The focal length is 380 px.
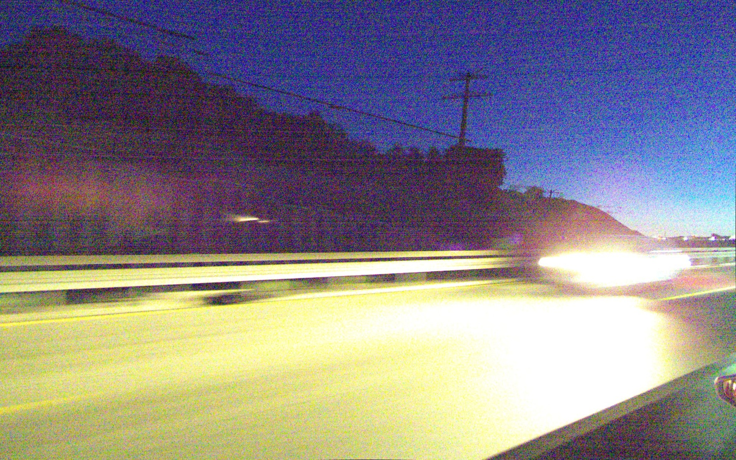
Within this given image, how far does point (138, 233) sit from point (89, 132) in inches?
939

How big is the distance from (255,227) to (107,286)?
47019mm

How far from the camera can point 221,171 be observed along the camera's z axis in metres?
60.7

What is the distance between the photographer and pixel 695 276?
14183 mm

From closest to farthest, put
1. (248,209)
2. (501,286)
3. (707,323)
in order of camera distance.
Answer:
(707,323)
(501,286)
(248,209)

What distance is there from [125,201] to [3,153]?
11302 millimetres

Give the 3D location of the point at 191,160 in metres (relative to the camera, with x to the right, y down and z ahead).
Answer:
(-27.78, -10.79, 58.49)

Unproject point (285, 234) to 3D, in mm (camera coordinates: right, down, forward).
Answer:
(-12271, 293, 54407)

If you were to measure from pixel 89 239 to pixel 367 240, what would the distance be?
120 ft

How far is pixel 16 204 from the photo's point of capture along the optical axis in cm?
3909

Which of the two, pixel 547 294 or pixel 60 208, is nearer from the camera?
pixel 547 294

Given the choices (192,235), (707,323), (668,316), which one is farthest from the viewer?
(192,235)

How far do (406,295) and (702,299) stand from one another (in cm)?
713

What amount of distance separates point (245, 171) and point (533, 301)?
6402cm

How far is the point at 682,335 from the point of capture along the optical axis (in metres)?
5.83

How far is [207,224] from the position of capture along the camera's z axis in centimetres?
4827

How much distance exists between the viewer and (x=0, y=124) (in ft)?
167

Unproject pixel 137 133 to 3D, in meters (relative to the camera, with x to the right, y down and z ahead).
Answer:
(-36.92, -15.09, 59.70)

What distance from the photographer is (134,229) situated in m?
44.0

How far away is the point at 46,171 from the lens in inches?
1601

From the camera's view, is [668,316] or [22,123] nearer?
[668,316]

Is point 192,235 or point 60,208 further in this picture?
point 192,235

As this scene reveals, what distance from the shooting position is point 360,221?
6157cm
